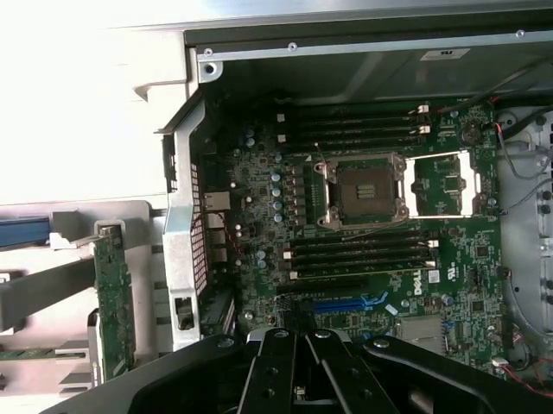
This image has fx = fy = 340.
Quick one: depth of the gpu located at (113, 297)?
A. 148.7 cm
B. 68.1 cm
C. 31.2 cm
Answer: C
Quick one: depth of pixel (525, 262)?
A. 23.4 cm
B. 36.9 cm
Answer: B
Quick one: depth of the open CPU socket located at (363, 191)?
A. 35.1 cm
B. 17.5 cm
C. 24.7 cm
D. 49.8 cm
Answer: A
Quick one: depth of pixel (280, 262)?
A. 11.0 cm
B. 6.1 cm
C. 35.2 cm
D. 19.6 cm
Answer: C
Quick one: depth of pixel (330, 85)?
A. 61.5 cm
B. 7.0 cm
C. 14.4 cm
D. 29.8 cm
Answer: D
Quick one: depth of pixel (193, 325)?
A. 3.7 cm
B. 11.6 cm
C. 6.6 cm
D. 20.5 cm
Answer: D
